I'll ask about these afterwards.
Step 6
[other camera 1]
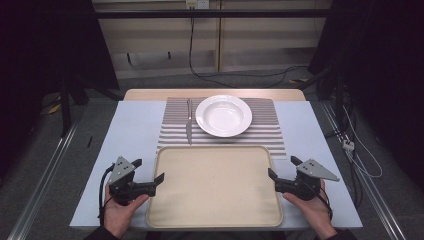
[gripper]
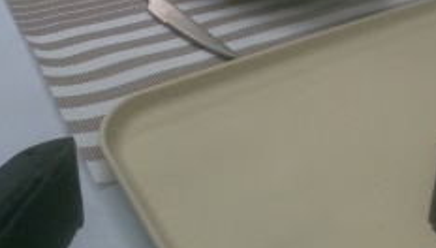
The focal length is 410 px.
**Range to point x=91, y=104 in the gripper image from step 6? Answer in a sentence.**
Point x=91, y=104 in the gripper image from step 6 lies at roughly 236 mm from the camera.

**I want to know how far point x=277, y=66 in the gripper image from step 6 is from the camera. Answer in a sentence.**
The camera is separated from point x=277, y=66 in the gripper image from step 6 by 264 mm.

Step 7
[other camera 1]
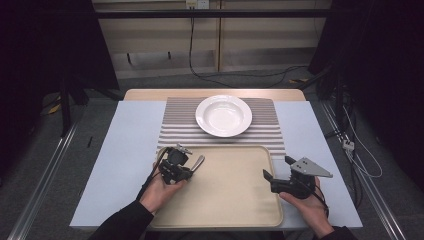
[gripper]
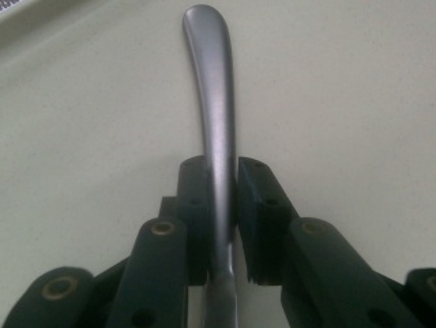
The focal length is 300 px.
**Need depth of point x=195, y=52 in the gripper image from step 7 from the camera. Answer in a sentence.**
Point x=195, y=52 in the gripper image from step 7 has a depth from the camera of 109 mm.

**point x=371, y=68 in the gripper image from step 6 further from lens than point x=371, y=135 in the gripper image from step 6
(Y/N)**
Y

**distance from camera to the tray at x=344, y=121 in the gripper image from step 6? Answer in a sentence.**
The depth of the tray at x=344, y=121 in the gripper image from step 6 is 235 mm.

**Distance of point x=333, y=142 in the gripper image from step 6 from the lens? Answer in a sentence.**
Relative to the camera, point x=333, y=142 in the gripper image from step 6 sits at a depth of 222 mm.

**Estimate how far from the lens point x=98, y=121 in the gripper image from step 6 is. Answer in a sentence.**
The camera is separated from point x=98, y=121 in the gripper image from step 6 by 226 mm.

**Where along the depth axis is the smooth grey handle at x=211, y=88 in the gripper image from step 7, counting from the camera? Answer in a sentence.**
Looking through the camera, the smooth grey handle at x=211, y=88 in the gripper image from step 7 is about 103 mm away.

